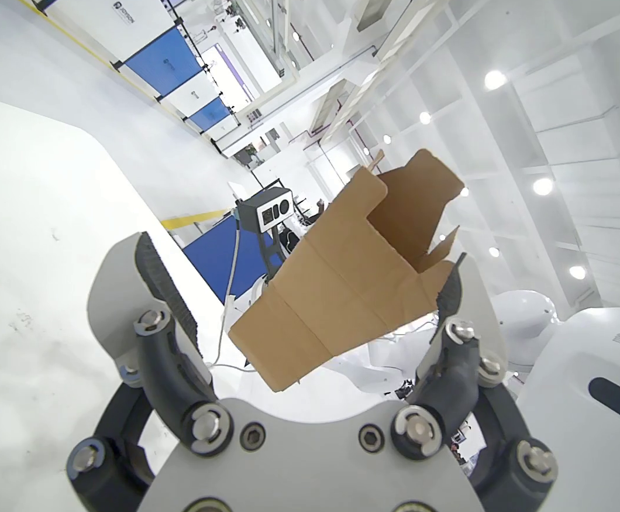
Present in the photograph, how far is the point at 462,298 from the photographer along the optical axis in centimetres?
9.7

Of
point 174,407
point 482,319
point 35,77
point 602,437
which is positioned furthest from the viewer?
point 35,77

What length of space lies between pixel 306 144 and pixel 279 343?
6.808 metres

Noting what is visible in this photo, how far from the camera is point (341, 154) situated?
6.694 meters

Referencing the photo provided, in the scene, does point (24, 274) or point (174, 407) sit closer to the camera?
point (174, 407)

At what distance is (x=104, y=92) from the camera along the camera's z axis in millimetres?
2753

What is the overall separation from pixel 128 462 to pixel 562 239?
6114 millimetres

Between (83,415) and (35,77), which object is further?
(35,77)

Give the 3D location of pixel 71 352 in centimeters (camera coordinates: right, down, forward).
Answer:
(-24.6, 9.9, 27.9)

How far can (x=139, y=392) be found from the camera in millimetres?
80

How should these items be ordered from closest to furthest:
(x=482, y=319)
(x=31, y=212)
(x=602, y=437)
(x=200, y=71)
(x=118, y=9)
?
(x=482, y=319), (x=602, y=437), (x=31, y=212), (x=118, y=9), (x=200, y=71)

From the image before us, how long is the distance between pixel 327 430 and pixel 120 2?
4.412 meters

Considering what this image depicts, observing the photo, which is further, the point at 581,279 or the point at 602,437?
the point at 581,279

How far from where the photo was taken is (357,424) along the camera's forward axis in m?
0.063

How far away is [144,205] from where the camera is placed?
1.983 ft

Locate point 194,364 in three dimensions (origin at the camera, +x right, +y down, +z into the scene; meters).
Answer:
(-0.031, 0.029, 0.077)

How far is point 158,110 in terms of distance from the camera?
14.235ft

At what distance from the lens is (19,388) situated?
21.6 cm

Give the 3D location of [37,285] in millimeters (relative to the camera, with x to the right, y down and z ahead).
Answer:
(-290, 32, 284)

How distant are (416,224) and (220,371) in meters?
0.448

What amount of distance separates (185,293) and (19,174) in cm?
31.1

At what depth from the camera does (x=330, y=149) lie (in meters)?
6.639
